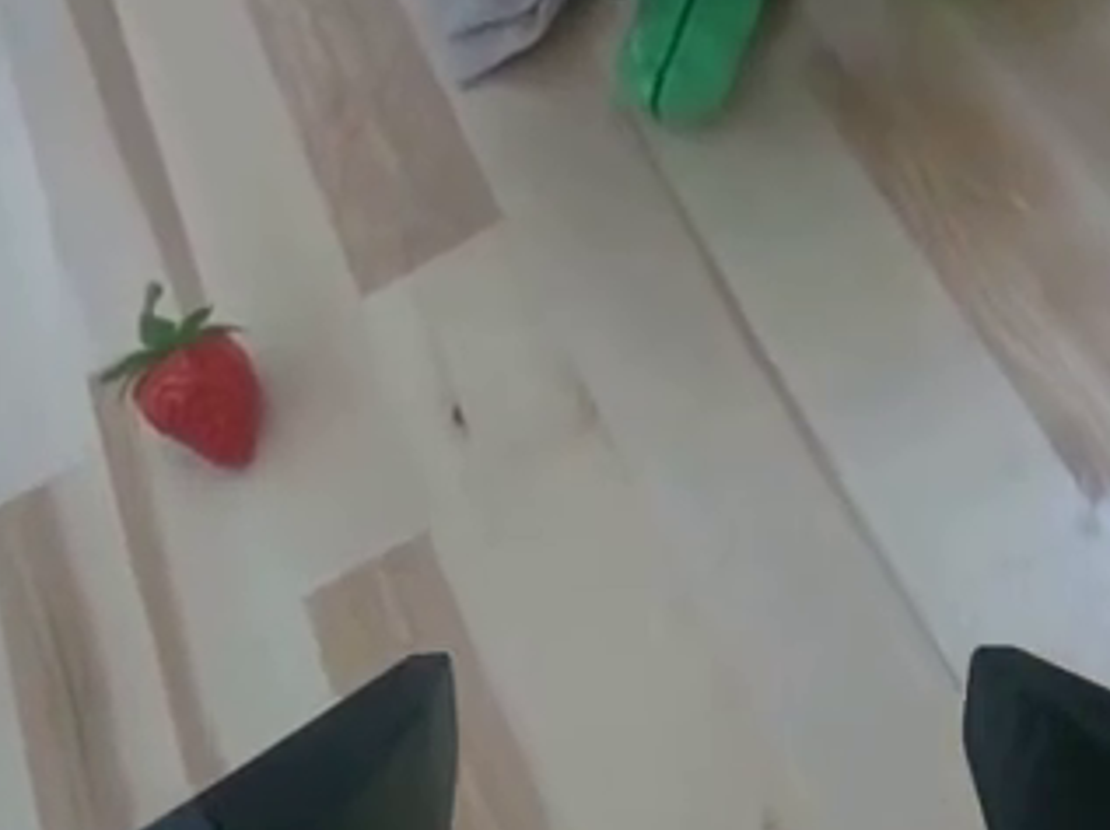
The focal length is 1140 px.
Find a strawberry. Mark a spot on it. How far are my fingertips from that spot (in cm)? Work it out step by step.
Where the fingertips would meet: at (718, 691), depth ≈ 10.9 cm
Strawberry: at (194, 379), depth ≈ 29.5 cm
Forward = object depth - fingertip depth = 29.5 - 10.9 = 18.6 cm
Right of the fingertips ≈ -11.8 cm
Down from the fingertips ≈ -4.9 cm
Total distance = √(forward² + right² + down²) = √(18.6² + (-11.8)² + (-4.9)²) = 22.6 cm
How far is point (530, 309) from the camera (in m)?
0.30
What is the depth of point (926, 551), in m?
0.25
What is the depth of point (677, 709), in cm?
25.6
